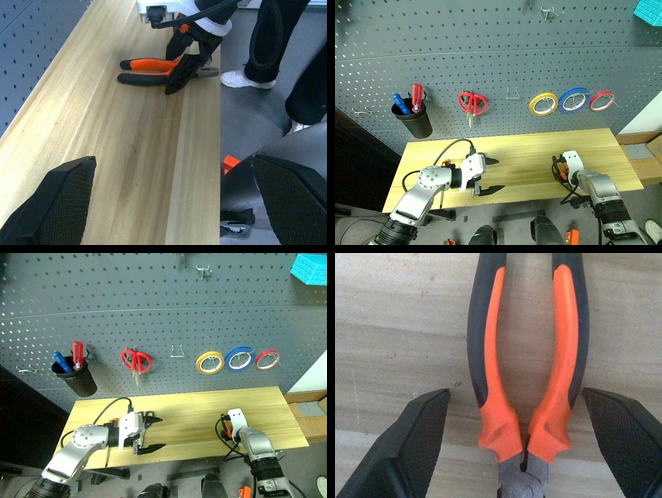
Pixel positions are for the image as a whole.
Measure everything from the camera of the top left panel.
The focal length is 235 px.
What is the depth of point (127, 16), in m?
0.51
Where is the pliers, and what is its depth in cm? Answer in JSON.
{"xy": [148, 64], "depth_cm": 37.3}
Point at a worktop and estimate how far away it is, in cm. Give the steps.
Position in the image: (121, 146)
Edge pixels: (0, 139), (219, 140)
Apparent size = √((219 − 0)² + (140 − 139)²) = 219 px
Physical size ≈ 30.5 cm
Distance = focal length × physical size / apparent size = 235 × 30.5 / 219 = 32.7 cm
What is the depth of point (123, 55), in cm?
43.0
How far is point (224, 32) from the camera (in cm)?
28.3
